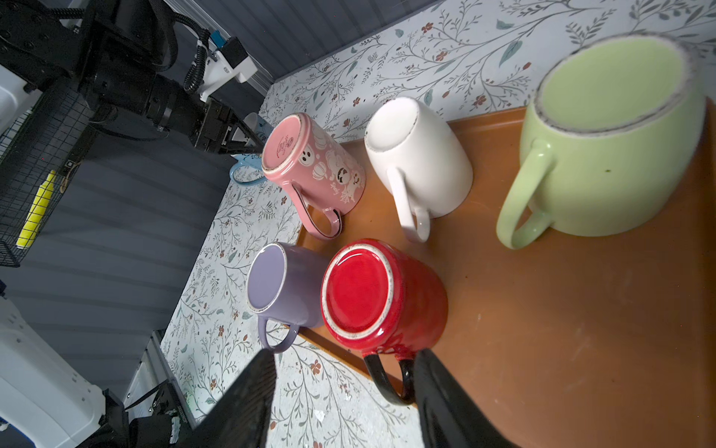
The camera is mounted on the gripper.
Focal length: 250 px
Q1. Compared with the left side of the image, does the right side show more or less of the blue mug at (250, 161)?
A1. less

Q2. Looking at a see-through print of this image from the printed side, is the red mug at (384, 297) to the left or right of the blue mug at (250, 161)?
A2. right

